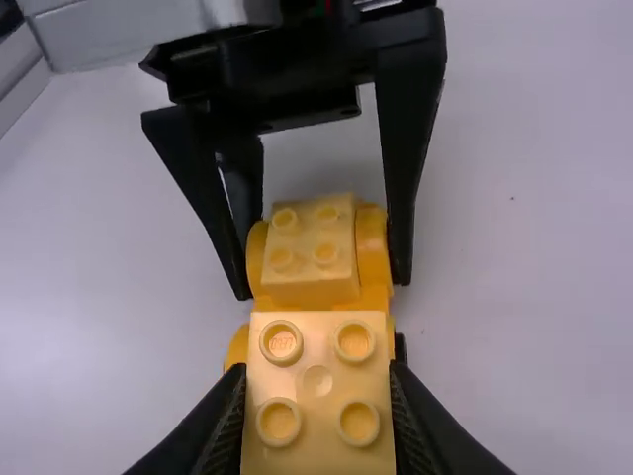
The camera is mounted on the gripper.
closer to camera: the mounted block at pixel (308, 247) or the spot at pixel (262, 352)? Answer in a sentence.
The spot at pixel (262, 352) is nearer the lens.

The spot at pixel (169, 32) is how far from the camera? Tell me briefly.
2.7 inches, roughly.

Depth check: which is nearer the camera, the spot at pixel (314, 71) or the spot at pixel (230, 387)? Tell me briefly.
Closer: the spot at pixel (230, 387)

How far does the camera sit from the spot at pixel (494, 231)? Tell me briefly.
Depth: 6.8 inches.

